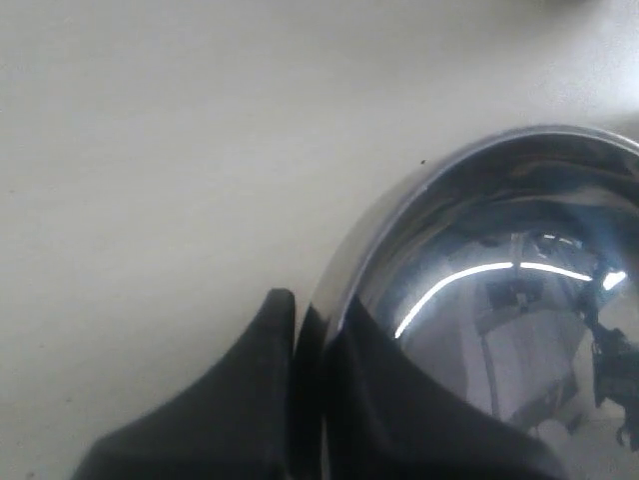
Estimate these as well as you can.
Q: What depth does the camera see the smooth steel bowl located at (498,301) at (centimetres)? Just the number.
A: 18.6
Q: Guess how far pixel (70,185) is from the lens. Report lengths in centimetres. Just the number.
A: 16.4
